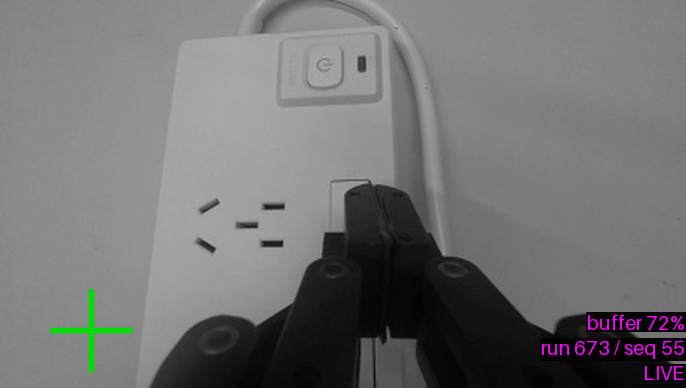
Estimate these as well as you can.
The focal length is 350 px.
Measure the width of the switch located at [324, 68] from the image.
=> Approximately 1.3 centimeters.
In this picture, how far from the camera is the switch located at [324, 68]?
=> Approximately 12.7 centimeters.
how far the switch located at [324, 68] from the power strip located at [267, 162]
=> Approximately 4.0 centimeters.
